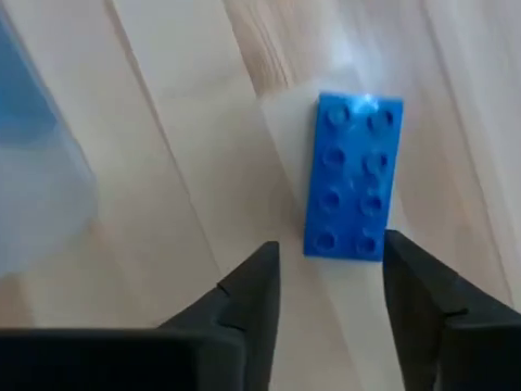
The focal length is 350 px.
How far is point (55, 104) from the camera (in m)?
0.157
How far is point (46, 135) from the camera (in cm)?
15.6
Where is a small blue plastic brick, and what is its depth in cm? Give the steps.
Pixel: (358, 120)
Endpoints: (344, 258), (361, 96)
Apparent size = √((361 - 344)² + (258 - 96)²) = 163 px
Actual size ≈ 6.1 cm
Distance from the camera = focal length × actual size / apparent size = 350 × 6.1 / 163 = 13.1 cm
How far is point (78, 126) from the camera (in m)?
0.159
